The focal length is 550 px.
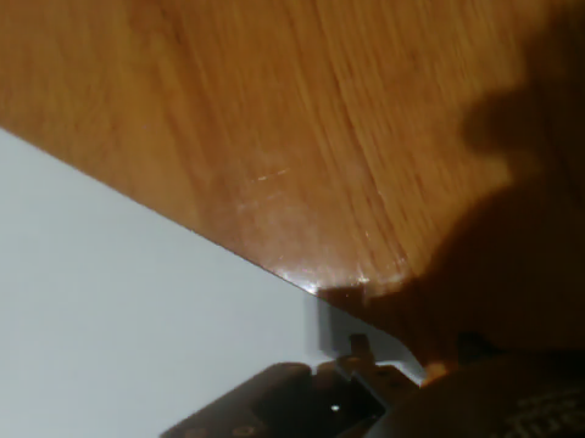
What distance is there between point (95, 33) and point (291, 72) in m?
0.09

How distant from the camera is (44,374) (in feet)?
0.85

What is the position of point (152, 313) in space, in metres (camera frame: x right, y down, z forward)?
(-0.062, 0.042, 0.251)

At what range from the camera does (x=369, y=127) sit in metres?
0.24

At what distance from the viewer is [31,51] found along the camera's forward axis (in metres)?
0.26

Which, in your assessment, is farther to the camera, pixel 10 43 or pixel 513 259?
pixel 10 43

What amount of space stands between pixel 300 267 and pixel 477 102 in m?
0.10

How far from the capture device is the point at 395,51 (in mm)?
234

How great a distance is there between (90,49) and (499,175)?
0.19 m

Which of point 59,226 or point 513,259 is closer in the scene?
point 513,259

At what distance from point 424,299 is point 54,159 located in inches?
6.96

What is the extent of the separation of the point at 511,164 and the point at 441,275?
5.5cm

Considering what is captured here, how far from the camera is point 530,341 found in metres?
0.23

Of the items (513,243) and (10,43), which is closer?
(513,243)

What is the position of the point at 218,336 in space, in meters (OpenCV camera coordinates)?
(-0.033, 0.052, 0.246)

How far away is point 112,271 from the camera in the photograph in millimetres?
253

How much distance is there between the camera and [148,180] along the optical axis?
0.821ft

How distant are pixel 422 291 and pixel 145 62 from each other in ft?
0.52

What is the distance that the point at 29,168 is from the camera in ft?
0.85

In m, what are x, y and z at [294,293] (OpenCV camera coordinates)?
(0.001, 0.033, 0.242)

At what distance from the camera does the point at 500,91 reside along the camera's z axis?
22.8cm
